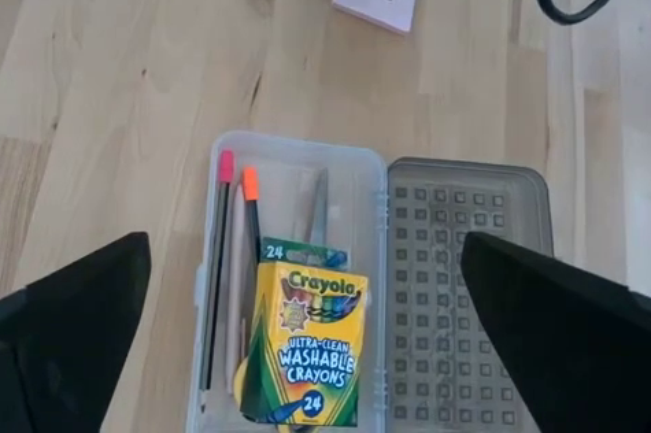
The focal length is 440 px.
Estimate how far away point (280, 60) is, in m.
0.370
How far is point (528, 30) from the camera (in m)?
0.455
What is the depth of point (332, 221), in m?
0.342
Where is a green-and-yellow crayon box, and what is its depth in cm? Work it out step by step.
Position in the image: (309, 310)
Edges: (251, 340), (361, 349)
Size in pixels = sqrt((361 - 251)**2 + (349 - 340)**2) = 110 px
Physical size ~ 7.3 cm
Distance from the camera = focal length * physical size / size in pixels = 440 * 7.3 / 110 = 29.2 cm
